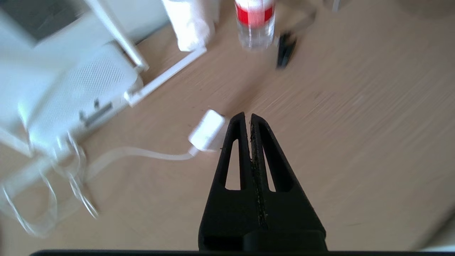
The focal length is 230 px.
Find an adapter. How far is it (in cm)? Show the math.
Pixel: (207, 131)
Opposite edges: (196, 148), (221, 115)
Apparent size = sqrt((221 - 196)^2 + (148 - 115)^2) = 41 px
True size ≈ 6.0 cm
Distance from the camera = focal length * true size / apparent size = 230 * 6.0 / 41 = 33.7 cm
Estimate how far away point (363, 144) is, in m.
0.341
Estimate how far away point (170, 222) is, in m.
0.332
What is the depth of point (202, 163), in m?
0.360
